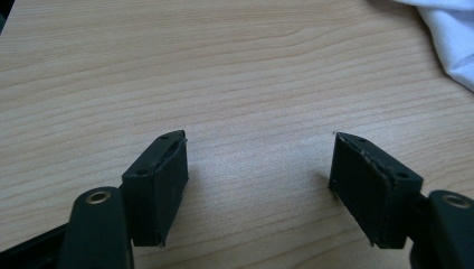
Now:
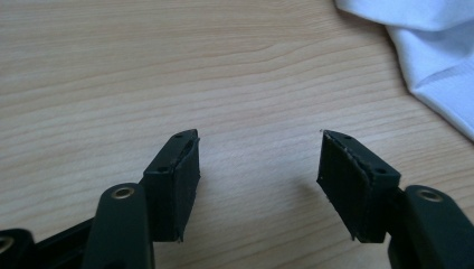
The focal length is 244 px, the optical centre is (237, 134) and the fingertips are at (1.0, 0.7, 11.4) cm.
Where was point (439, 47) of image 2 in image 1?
out of view
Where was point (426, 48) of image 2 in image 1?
[464, 28]
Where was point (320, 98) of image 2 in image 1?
[350, 80]
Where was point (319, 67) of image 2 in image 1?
[348, 51]
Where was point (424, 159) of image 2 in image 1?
[464, 141]
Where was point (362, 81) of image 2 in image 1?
[394, 63]
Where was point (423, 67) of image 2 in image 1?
[461, 47]
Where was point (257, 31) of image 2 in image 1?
[284, 17]
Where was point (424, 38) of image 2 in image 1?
[462, 19]
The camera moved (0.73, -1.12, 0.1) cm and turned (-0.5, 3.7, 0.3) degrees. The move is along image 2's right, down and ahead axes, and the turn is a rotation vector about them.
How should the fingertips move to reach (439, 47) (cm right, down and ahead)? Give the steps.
In image 1: out of view, so can't triangulate
Estimated depth: about 14.8 cm
Right of the camera = (x - centre x) * depth / focal length = (439 - 237) * 14.8 / 244 = 12.3 cm
Down from the camera = (y - centre y) * depth / focal length = (47 - 134) * 14.8 / 244 = -5.3 cm
From the fingertips = (right, down, depth) - fingertips = (12.3, -5.3, 14.8) - (1.0, 0.7, 11.4) = (11.3, -6.0, 3.4) cm
Between the fingers? no
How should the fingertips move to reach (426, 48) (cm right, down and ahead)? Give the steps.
In image 1: (464, 28)
Lens distortion: small
With the camera's turn undone = (464, 28) rotated by (0.5, -3.7, -0.3) degrees = (436, 30)
Disparity in y = 30 - 48 = -18 px
Pixels from centre = 30 - 134 = -104 px
Depth = (focal length * move down - pixels from centre * move ahead) / disparity = (244 * (-1.12) - (-104) * 0.1) / (-18) = (-273.28 - (-10.4)) / (-18) = -262.88 / (-18) = 14.6 cm
Right of the camera: about 11.5 cm
Down from the camera: about -5.2 cm
From the fingertips = (right, down, depth) - fingertips = (11.5, -5.2, 14.6) - (1.0, 0.7, 11.4) = (10.5, -5.9, 3.2) cm
Between the fingers? no
